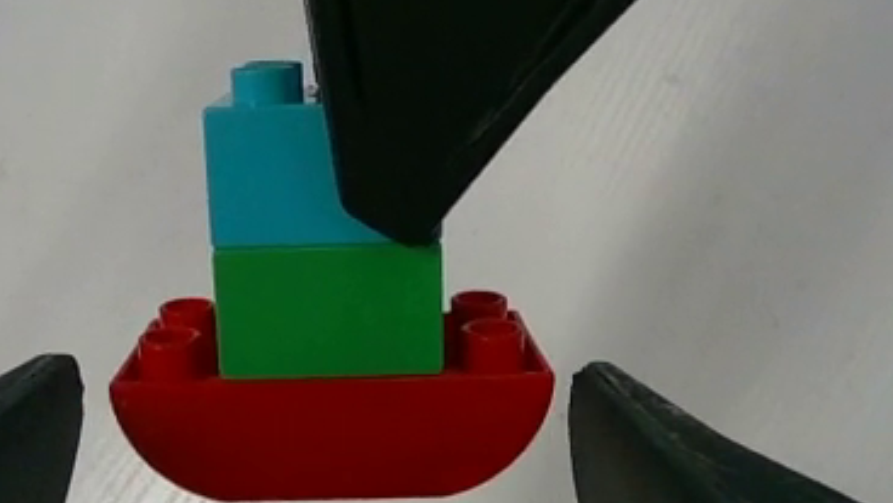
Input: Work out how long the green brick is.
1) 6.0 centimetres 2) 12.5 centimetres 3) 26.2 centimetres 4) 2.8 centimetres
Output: 4)
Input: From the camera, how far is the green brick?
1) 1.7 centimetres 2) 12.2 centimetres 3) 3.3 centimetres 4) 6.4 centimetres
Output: 2)
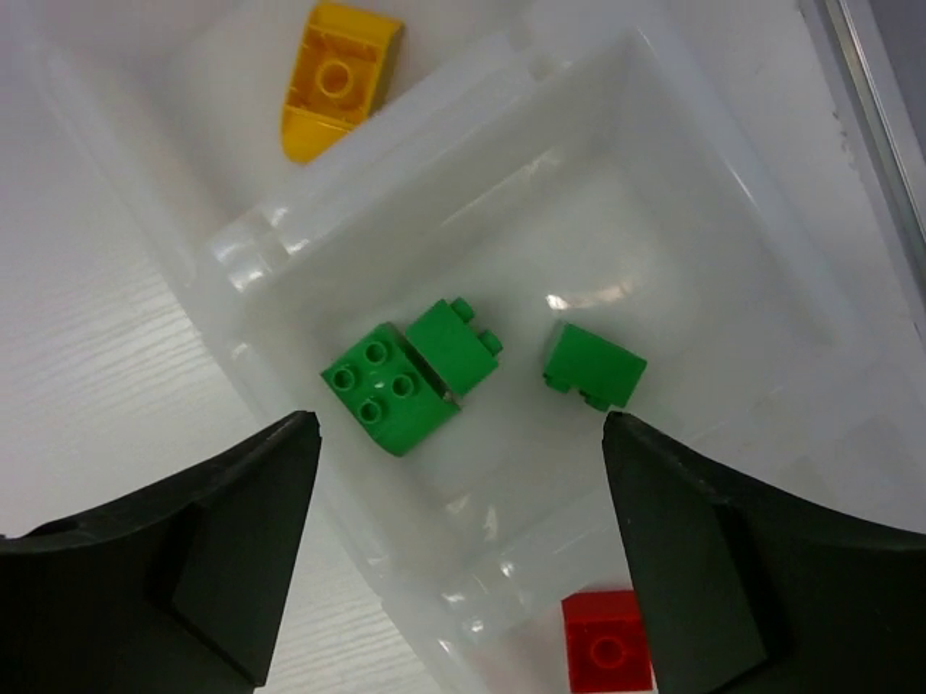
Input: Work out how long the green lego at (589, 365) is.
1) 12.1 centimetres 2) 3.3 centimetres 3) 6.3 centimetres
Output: 2)
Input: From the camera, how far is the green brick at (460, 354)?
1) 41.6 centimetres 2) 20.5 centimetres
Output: 2)
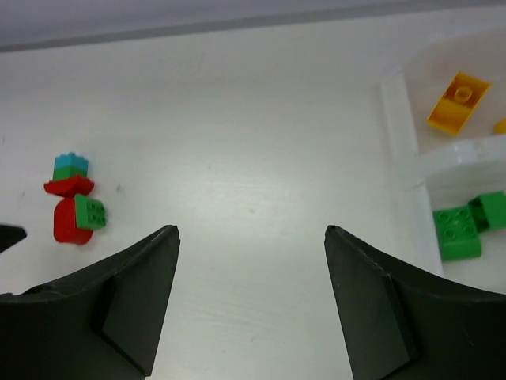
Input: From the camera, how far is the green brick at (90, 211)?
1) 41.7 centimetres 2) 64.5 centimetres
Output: 1)
